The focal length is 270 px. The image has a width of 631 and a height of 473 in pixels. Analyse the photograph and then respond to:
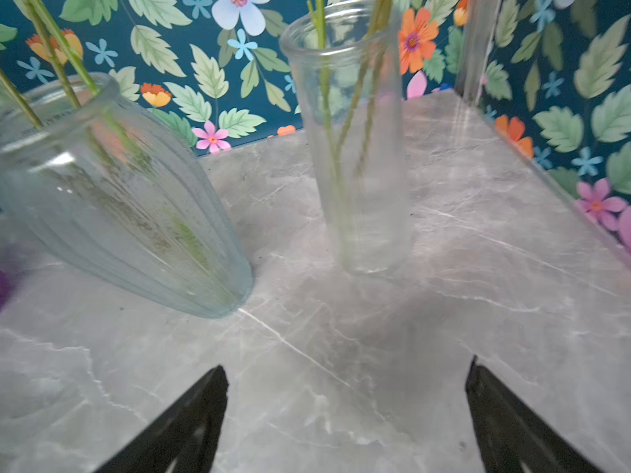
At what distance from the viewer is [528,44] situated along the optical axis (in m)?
0.323

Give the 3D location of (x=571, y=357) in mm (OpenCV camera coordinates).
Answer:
(199, 89, 187)

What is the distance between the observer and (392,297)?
9.94 inches

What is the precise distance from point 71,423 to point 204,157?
1.161ft

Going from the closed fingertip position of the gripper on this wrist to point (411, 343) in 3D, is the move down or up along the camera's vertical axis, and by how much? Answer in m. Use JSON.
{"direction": "down", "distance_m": 0.040}

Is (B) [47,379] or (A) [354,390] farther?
(B) [47,379]

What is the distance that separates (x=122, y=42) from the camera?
39.2 cm

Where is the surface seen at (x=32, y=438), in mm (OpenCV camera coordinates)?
(-244, 164, 270)

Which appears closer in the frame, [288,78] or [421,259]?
[421,259]

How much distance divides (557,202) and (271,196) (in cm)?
34.5

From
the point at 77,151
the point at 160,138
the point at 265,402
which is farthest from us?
the point at 265,402

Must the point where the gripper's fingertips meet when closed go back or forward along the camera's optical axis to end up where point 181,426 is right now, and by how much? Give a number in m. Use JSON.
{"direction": "back", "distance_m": 0.020}

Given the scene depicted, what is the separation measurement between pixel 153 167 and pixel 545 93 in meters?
0.450

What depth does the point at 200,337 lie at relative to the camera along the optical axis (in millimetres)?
283

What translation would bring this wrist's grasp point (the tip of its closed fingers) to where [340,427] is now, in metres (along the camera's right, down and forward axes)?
(0.010, 0.089, 0.111)

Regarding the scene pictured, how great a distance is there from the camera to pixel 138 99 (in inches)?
17.48

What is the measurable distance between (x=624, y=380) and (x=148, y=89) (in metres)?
0.628

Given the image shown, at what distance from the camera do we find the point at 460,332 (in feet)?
0.718

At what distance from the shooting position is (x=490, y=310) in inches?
8.75

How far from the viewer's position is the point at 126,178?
15.8cm

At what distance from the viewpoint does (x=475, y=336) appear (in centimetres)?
21.4

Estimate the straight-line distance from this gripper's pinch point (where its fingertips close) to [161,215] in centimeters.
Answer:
14.3

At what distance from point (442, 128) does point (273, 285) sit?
12.63 inches

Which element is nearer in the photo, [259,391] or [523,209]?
[259,391]

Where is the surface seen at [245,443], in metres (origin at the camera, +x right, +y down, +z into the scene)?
(-0.053, 0.150, 0.219)

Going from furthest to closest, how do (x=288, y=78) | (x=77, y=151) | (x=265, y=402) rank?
1. (x=288, y=78)
2. (x=265, y=402)
3. (x=77, y=151)

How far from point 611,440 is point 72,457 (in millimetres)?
407
